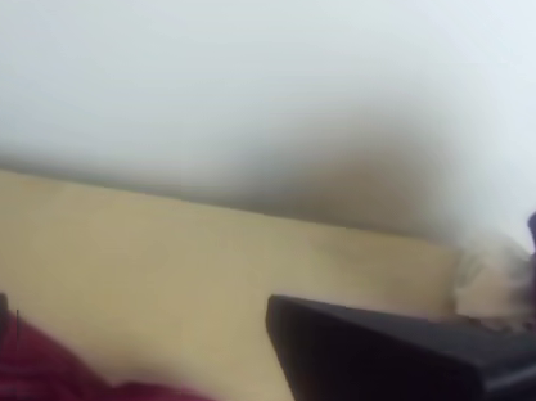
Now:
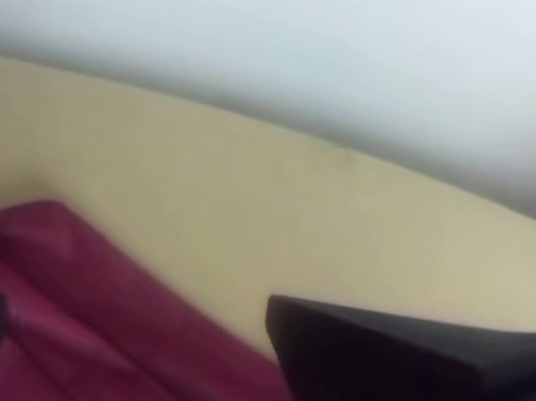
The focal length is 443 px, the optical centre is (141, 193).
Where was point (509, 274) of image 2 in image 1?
[165, 237]
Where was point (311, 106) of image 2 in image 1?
[70, 158]
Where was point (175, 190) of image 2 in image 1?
out of view
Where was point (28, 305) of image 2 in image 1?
out of view
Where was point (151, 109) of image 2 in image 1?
out of view
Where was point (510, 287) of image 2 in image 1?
[163, 244]
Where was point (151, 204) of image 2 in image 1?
out of view
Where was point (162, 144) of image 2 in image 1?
out of view
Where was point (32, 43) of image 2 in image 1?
out of view
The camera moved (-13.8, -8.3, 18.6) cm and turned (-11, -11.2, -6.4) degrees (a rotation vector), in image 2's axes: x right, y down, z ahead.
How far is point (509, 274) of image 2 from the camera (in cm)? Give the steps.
Same point in image 1: (165, 237)
Lens distortion: too large to triangulate
Depth ≈ 20.8 cm
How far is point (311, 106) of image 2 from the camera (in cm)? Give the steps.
Same point in image 1: (70, 158)
Lens distortion: too large to triangulate
Depth ≈ 41.2 cm
